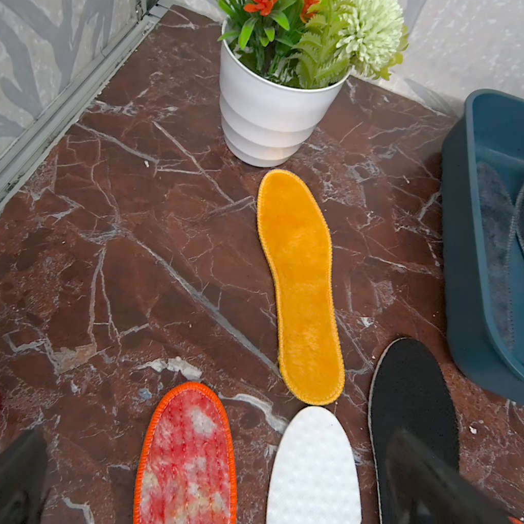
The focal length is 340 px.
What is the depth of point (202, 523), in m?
0.24
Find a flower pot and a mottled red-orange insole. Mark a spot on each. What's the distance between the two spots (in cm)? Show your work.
Flower pot: at (271, 116), depth ≈ 32.5 cm
Mottled red-orange insole: at (186, 474), depth ≈ 25.4 cm
Gap across the image ≈ 28.4 cm
Depth gap = 32.5 − 25.4 = 7.1 cm
Total distance = √(gap across the image² + depth gap²) = √(28.4² + 7.1²) = 29.3 cm
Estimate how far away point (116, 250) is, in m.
0.33
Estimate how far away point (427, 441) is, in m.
0.29
